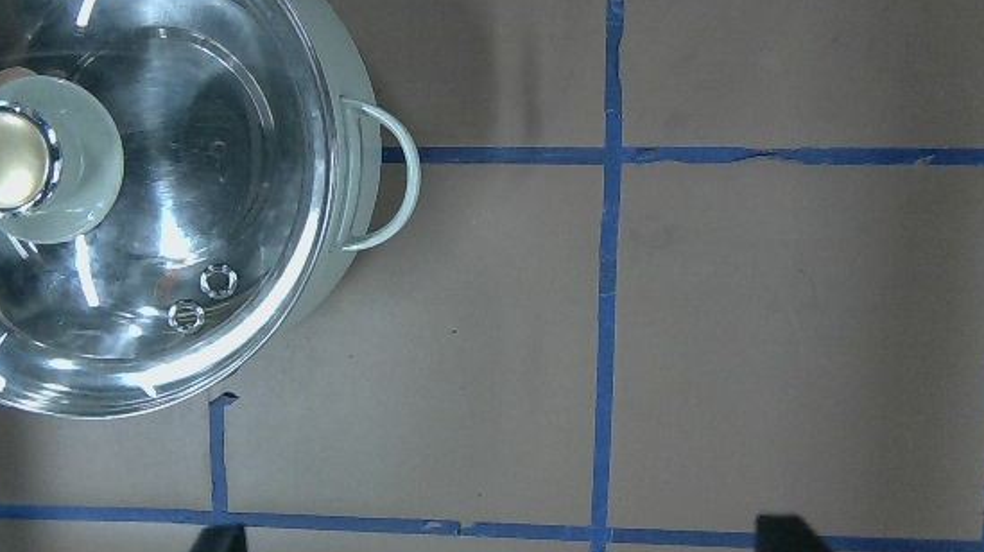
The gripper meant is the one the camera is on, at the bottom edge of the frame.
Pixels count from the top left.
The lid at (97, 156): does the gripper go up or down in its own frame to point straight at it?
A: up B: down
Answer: A: up
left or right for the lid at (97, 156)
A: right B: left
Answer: B: left
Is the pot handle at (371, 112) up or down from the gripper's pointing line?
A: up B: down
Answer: A: up
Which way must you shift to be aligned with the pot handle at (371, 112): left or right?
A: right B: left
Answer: B: left
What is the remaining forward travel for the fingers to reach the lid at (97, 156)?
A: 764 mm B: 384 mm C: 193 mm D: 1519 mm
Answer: C: 193 mm
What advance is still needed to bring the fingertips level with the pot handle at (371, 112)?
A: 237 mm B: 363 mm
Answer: A: 237 mm
